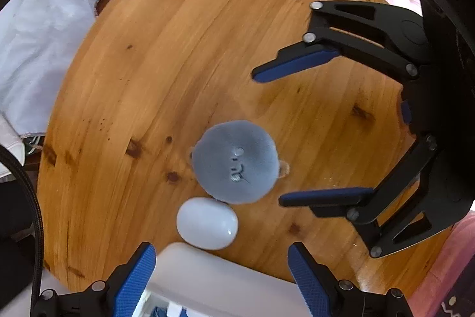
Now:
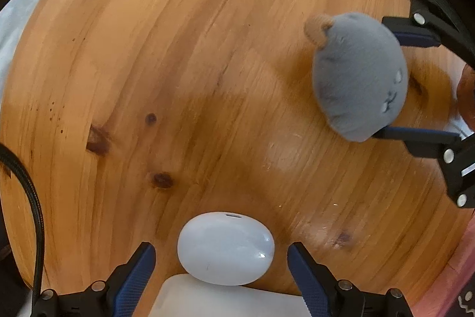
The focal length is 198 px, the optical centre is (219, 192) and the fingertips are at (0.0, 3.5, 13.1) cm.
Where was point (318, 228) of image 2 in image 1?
[273, 217]
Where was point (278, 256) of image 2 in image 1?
[241, 235]
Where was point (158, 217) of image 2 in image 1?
[167, 201]
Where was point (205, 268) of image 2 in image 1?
[193, 237]
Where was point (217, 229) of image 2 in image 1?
[202, 210]
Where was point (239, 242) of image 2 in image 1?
[215, 221]
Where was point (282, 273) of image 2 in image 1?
[251, 251]
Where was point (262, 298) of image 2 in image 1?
[237, 270]
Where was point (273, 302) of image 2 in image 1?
[249, 273]
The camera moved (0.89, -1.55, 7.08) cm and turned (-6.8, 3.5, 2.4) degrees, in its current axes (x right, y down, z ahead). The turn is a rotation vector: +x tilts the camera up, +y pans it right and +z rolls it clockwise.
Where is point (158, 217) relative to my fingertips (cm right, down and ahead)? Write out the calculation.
In image 1: (167, 201)
Lens distortion: too large to triangulate
Depth by eye ≈ 12.8 cm
Right of the camera ≈ -4.1 cm
Down from the camera ≈ 1.7 cm
Offset = (right, down, depth) - fingertips = (-4.1, 1.7, 12.8) - (0.0, 3.5, 13.1) = (-4.1, -1.8, -0.3) cm
Would closing now pinch that exact spot? maybe
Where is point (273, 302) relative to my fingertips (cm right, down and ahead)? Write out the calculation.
In image 1: (249, 273)
Lens distortion: too large to triangulate
Depth by eye ≈ 13.0 cm
Right of the camera ≈ 4.1 cm
Down from the camera ≈ 8.4 cm
Offset = (right, down, depth) - fingertips = (4.1, 8.4, 13.0) - (0.0, 3.5, 13.1) = (4.1, 4.9, -0.1) cm
Would closing now pinch that exact spot? no
